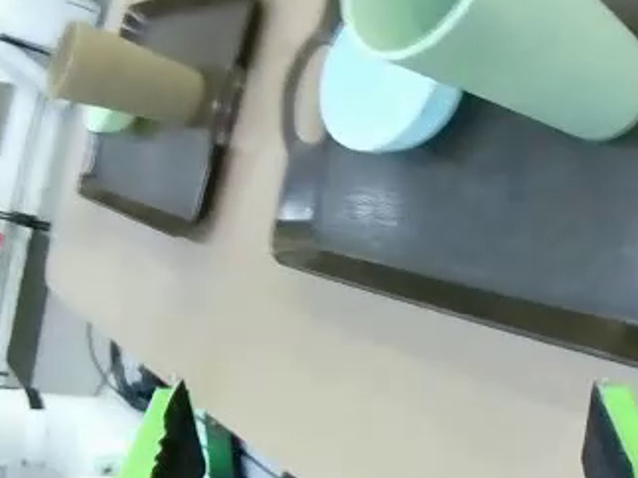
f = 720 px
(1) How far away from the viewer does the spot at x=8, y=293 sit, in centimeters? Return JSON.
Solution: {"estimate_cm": 414.4}
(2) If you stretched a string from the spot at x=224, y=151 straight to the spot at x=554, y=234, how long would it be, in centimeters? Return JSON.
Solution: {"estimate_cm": 40.2}
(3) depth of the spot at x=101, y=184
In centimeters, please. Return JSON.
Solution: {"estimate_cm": 95.4}
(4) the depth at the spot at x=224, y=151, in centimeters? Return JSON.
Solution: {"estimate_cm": 71.2}
